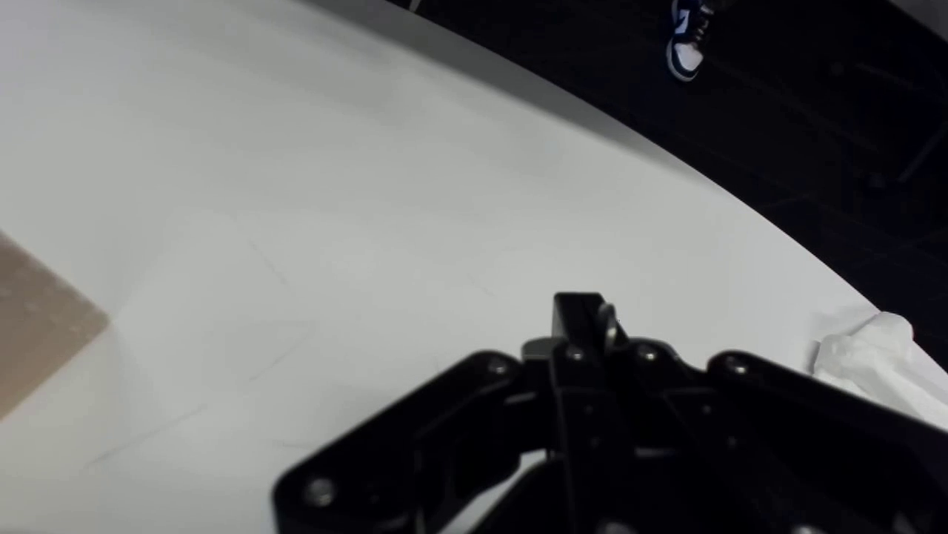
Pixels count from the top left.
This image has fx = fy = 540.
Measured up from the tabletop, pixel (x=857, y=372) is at 0.6 inches.
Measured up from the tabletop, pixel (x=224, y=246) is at 0.0 inches.
